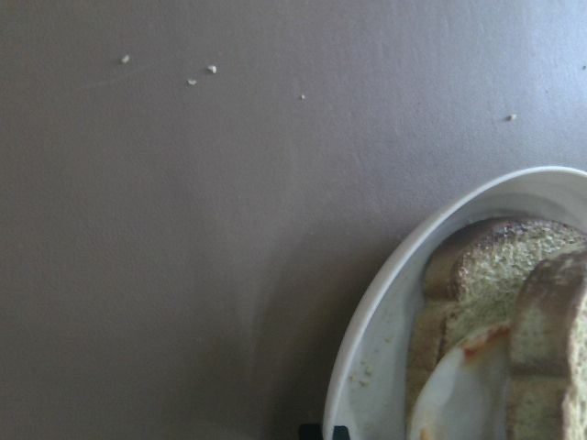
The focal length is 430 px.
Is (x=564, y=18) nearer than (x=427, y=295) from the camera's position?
No

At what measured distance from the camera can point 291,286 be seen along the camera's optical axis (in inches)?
6.35

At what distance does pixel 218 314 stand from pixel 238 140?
6.2 centimetres

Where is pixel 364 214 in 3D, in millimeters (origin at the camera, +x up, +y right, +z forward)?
(3, 29, 174)

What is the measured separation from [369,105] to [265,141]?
4.8cm

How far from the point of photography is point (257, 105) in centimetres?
15.5

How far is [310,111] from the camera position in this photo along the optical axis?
163mm

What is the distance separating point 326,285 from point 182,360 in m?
0.06

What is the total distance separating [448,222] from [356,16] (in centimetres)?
9.1

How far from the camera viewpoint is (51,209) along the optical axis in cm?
13.0

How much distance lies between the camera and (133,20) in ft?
0.45

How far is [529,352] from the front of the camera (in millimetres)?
145

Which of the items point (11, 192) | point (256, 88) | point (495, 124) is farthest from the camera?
point (495, 124)

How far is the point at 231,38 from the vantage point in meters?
0.15

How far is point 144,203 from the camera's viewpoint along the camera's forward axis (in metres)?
0.14

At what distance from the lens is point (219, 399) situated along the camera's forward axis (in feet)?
0.50

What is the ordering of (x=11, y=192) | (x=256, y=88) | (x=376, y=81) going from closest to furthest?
(x=11, y=192) < (x=256, y=88) < (x=376, y=81)

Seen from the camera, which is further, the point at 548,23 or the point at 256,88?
the point at 548,23

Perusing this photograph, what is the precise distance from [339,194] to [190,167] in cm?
5.9

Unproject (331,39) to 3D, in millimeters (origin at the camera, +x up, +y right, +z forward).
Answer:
(71, 15, 166)

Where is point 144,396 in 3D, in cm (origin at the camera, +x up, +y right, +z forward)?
(-5.8, -5.0, 14.1)

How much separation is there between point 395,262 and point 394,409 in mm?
58

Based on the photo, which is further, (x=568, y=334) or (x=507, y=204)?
(x=507, y=204)
